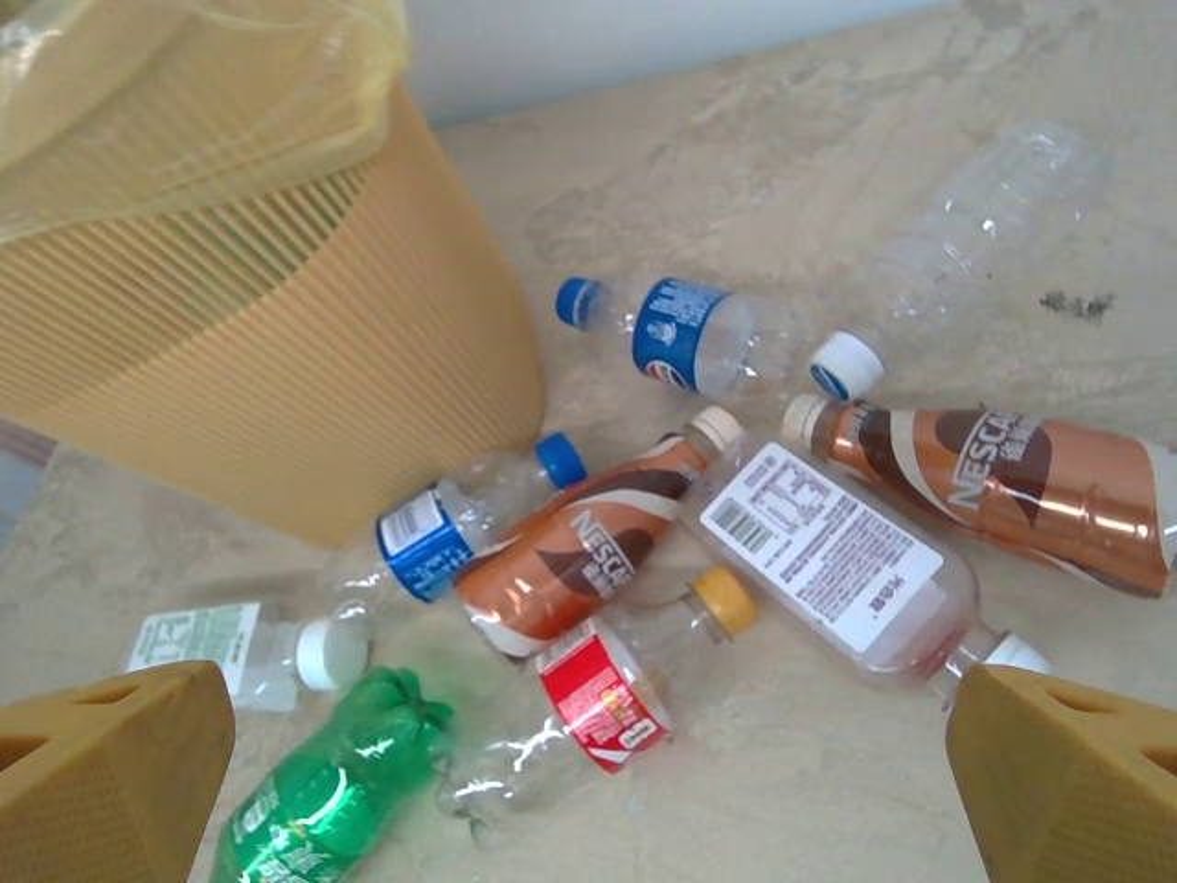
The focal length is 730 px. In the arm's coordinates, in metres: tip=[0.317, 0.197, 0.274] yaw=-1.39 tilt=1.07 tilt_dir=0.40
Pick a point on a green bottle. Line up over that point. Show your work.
Green bottle: at (330, 801)
Going straight down, the gripper lands at: (825, 832)
Gap right in the image ≈ -0.208 m
Gap up in the image ≈ 0.014 m
Image right, in the arm's axes = (cos(yaw), sin(yaw)) = (cos(-1.39), sin(-1.39)) = (0.180, -0.984)
Image up, in the arm's axes = (-sin(yaw), cos(yaw)) = (0.984, 0.180)
Move = gap right × image right + gap up × image up = -0.208 × (0.180, -0.984) + 0.014 × (0.984, 0.180) = (-0.024, 0.207) m
Goal = tip + move = (0.317, 0.197) + (-0.024, 0.207) = (0.293, 0.404) m
Distance to move = √((-0.024)² + 0.207²) = 0.208 m
Lined up to begin with (within 0.02 m)? 0.208 ≥ 0.02, so no
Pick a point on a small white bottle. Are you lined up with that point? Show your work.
Small white bottle: at (230, 648)
Going straight down, the gripper lands at: (825, 832)
Gap right in the image ≈ -0.305 m
Gap up in the image ≈ 0.094 m
Image right, in the arm's axes = (cos(yaw), sin(yaw)) = (cos(-1.39), sin(-1.39)) = (0.180, -0.984)
Image up, in the arm's axes = (-sin(yaw), cos(yaw)) = (0.984, 0.180)
Move = gap right × image right + gap up × image up = -0.305 × (0.180, -0.984) + 0.094 × (0.984, 0.180) = (0.038, 0.317) m
Goal = tip + move = (0.317, 0.197) + (0.038, 0.317) = (0.355, 0.514) m
Distance to move = √(0.038² + 0.317²) = 0.319 m
Lined up (within 0.02 m)? 0.319 ≥ 0.02, so no
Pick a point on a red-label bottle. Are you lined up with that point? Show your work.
Red-label bottle: at (589, 709)
Going straight down, the gripper lands at: (825, 832)
Gap right in the image ≈ -0.081 m
Gap up in the image ≈ 0.043 m
Image right, in the arm's axes = (cos(yaw), sin(yaw)) = (cos(-1.39), sin(-1.39)) = (0.180, -0.984)
Image up, in the arm's axes = (-sin(yaw), cos(yaw)) = (0.984, 0.180)
Move = gap right × image right + gap up × image up = -0.081 × (0.180, -0.984) + 0.043 × (0.984, 0.180) = (0.028, 0.087) m
Goal = tip + move = (0.317, 0.197) + (0.028, 0.087) = (0.345, 0.284) m
Distance to move = √(0.028² + 0.087²) = 0.091 m
Lined up (within 0.02 m)? 0.091 ≥ 0.02, so no
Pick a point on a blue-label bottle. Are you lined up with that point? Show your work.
Blue-label bottle: at (694, 341)
Going straight down, the gripper lands at: (825, 832)
Gap right in the image ≈ -0.022 m
Gap up in the image ≈ 0.220 m
Image right, in the arm's axes = (cos(yaw), sin(yaw)) = (cos(-1.39), sin(-1.39)) = (0.180, -0.984)
Image up, in the arm's axes = (-sin(yaw), cos(yaw)) = (0.984, 0.180)
Move = gap right × image right + gap up × image up = -0.022 × (0.180, -0.984) + 0.220 × (0.984, 0.180) = (0.213, 0.061) m
Goal = tip + move = (0.317, 0.197) + (0.213, 0.061) = (0.530, 0.258) m
Distance to move = √(0.213² + 0.061²) = 0.222 m
Lined up (within 0.02 m)? 0.222 ≥ 0.02, so no
